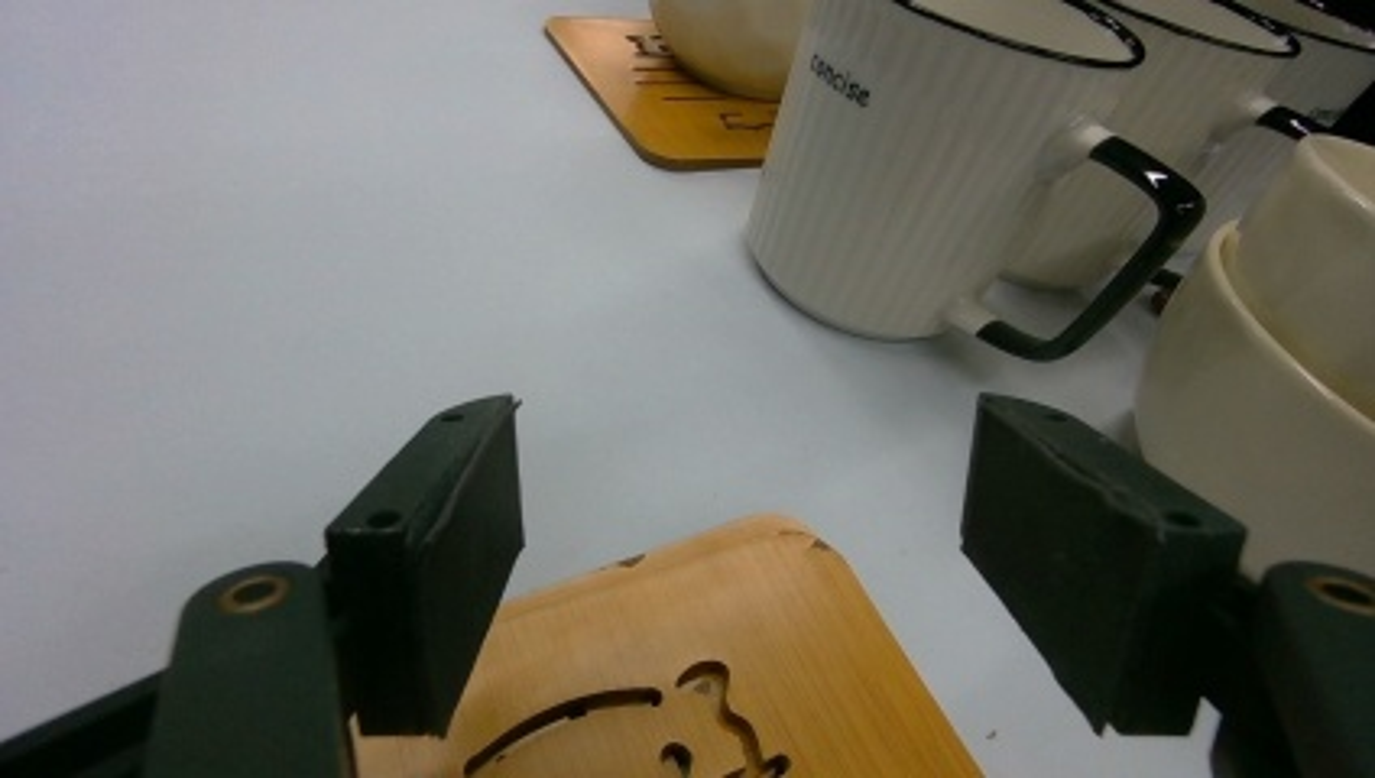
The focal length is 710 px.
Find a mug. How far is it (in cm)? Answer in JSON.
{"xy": [948, 95], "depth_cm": 17.2}
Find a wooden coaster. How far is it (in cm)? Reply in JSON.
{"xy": [695, 128], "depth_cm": 30.1}
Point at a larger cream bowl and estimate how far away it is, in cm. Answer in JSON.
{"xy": [1246, 429], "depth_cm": 16.3}
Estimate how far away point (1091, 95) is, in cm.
17.1
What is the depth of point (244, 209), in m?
0.212
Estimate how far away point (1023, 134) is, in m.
0.175
